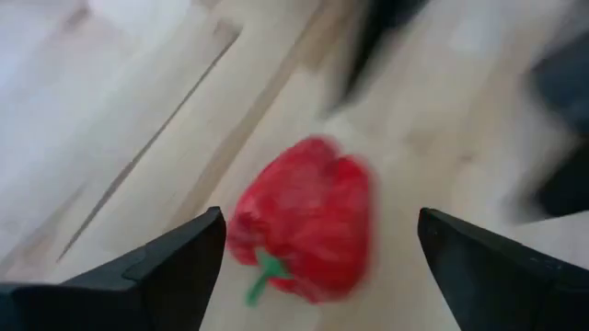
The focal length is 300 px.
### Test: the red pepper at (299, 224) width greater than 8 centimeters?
Nope

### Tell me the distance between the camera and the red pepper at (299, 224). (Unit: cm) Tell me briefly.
Roughly 11.4 centimeters.

